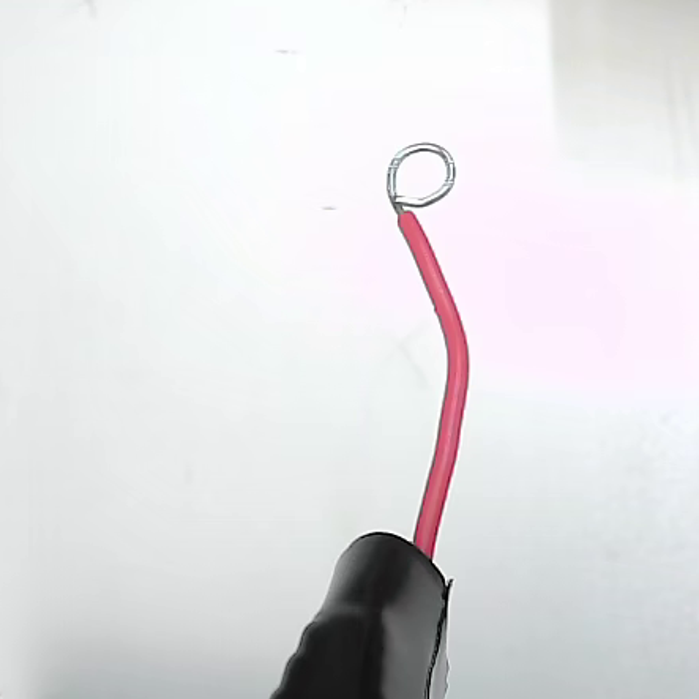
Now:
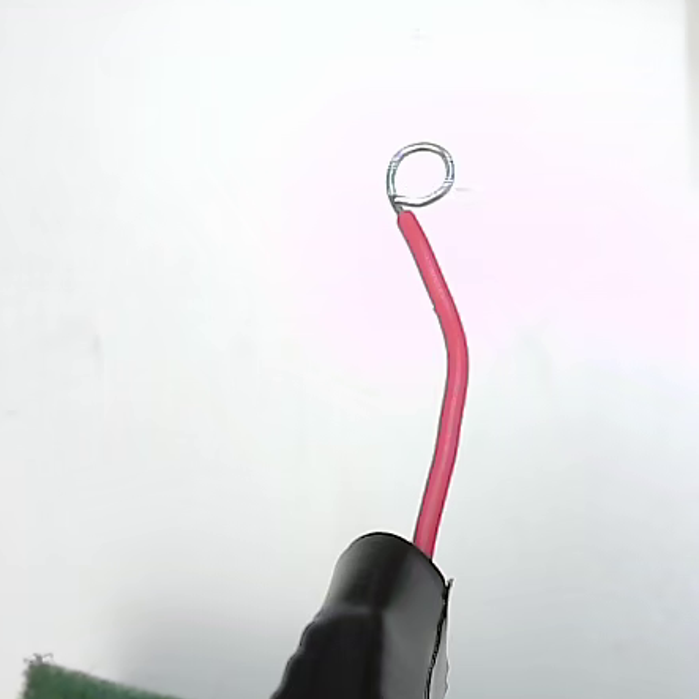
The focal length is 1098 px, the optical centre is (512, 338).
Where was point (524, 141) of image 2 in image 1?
[389, 148]
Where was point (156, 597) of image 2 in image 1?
[55, 620]
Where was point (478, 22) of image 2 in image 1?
[343, 32]
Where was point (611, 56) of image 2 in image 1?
[475, 56]
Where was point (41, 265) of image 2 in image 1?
out of view
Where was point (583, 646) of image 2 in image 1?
[466, 650]
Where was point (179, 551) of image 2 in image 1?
[73, 574]
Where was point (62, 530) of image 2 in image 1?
out of view
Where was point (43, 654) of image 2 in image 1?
out of view
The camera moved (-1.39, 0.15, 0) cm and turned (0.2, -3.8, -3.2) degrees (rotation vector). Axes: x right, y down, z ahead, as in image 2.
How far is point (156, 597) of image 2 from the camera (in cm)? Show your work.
Same point in image 1: (55, 620)
Lens distortion: too large to triangulate
Depth by eye ~ 23.5 cm
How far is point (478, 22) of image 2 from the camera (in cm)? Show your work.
Same point in image 1: (343, 32)
Lens distortion: too large to triangulate
Depth by eye ~ 29.9 cm
